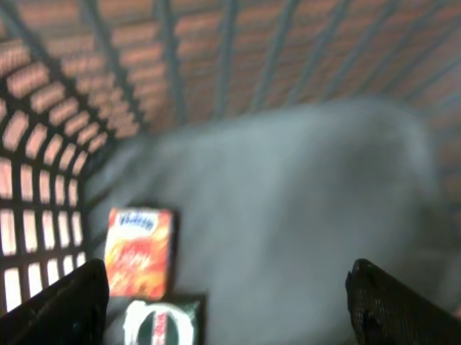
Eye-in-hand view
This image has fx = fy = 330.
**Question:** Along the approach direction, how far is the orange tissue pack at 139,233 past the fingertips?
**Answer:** 6.4 inches

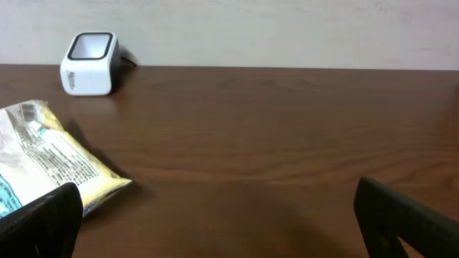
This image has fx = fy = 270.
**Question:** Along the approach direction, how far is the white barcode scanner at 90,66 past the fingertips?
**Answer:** 15.0 inches

